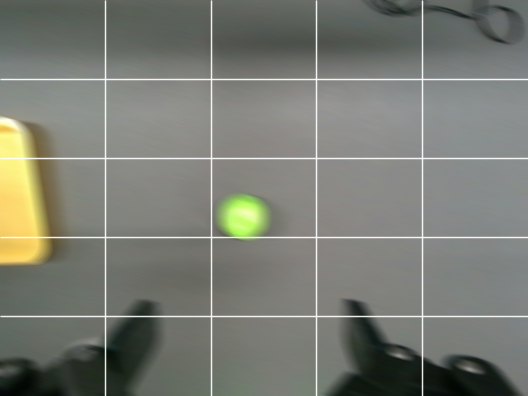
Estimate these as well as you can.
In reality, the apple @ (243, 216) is 8 centimeters wide.
